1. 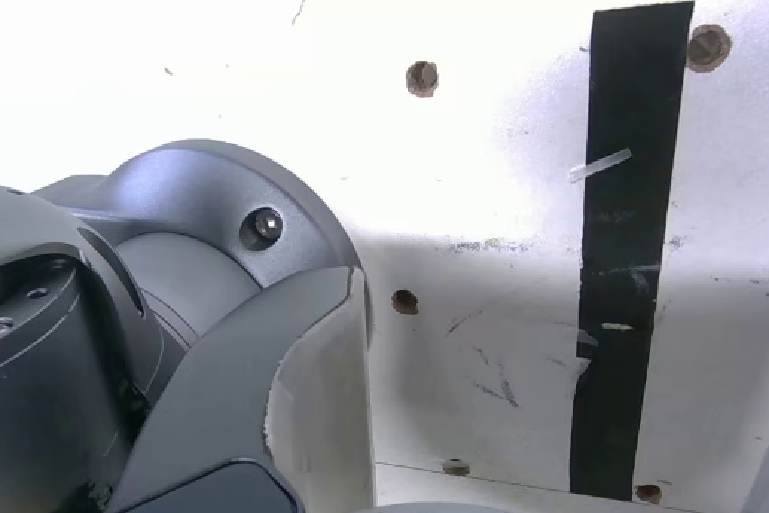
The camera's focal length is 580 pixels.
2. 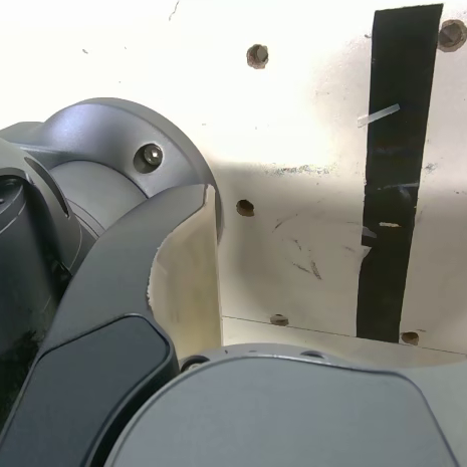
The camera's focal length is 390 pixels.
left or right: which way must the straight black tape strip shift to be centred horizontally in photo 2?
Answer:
Left.
